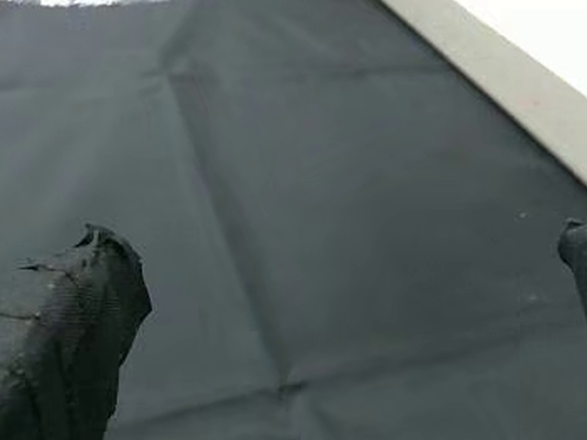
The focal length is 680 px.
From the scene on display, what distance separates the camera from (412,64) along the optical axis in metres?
0.359

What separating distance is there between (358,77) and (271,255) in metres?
0.148

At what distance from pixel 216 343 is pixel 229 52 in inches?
7.94

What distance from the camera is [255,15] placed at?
397 millimetres

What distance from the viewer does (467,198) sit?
0.845ft

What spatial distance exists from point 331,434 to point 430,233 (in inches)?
3.65

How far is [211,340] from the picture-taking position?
190 millimetres

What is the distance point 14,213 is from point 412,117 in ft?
0.565

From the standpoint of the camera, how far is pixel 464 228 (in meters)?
0.241

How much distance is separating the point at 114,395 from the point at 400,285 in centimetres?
13.5

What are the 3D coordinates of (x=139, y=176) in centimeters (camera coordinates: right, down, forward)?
(-5.6, -1.6, 25.1)

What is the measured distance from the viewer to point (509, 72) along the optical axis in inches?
12.30

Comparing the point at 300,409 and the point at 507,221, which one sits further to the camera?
the point at 507,221

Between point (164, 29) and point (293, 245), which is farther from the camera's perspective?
point (164, 29)

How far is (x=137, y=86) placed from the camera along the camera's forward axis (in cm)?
31.1

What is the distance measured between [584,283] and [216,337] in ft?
0.374

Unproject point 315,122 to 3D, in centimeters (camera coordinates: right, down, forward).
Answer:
(0.9, -4.2, 29.7)

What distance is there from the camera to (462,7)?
34.8 centimetres

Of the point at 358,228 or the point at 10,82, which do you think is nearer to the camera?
the point at 358,228

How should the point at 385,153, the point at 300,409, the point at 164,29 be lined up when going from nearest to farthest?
the point at 300,409 → the point at 385,153 → the point at 164,29

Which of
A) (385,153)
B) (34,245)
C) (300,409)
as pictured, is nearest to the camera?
(300,409)

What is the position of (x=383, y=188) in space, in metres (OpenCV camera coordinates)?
(0.034, -0.012, 0.259)

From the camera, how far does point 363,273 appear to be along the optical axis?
218mm
